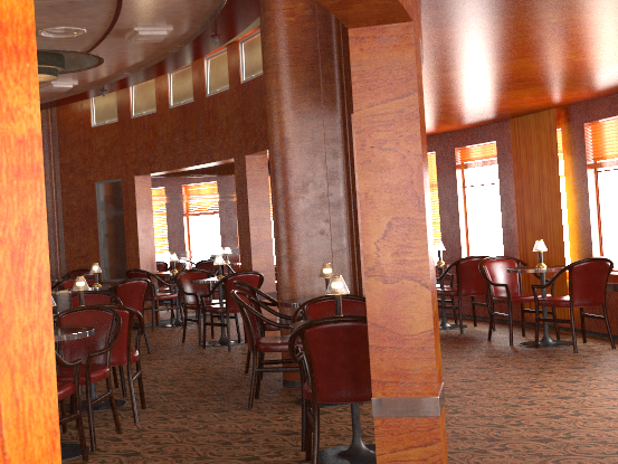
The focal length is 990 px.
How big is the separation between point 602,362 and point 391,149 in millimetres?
4758

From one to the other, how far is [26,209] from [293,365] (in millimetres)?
6365

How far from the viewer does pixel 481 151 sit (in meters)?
11.7

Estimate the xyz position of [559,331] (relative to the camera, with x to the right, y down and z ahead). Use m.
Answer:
(2.54, 1.01, 10.37)

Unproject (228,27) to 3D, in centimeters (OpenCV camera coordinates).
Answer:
(-76, -193, 929)

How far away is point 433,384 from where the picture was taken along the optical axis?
160 inches

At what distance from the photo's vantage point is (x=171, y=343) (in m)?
11.2

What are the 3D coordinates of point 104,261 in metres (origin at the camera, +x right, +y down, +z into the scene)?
(-2.93, 0.42, 14.03)

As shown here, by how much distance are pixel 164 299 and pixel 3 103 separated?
11.5 meters

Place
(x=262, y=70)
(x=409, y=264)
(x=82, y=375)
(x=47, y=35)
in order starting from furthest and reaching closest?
(x=262, y=70) → (x=47, y=35) → (x=82, y=375) → (x=409, y=264)

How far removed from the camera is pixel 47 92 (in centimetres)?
1280

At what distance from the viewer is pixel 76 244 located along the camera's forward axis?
14386 mm

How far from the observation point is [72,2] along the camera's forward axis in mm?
8028

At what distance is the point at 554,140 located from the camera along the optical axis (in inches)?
398

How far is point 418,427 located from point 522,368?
13.8 feet

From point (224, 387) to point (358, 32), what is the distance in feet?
14.4

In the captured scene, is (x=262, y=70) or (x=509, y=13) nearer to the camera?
(x=509, y=13)

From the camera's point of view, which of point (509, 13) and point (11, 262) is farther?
point (509, 13)

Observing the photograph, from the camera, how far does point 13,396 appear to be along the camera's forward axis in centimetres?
142

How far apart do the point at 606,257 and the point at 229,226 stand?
22.7ft

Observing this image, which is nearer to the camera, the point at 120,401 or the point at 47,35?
the point at 120,401

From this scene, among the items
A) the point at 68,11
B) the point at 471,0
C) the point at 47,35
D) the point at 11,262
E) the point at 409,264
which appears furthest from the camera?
the point at 47,35

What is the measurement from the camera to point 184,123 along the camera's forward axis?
40.2ft
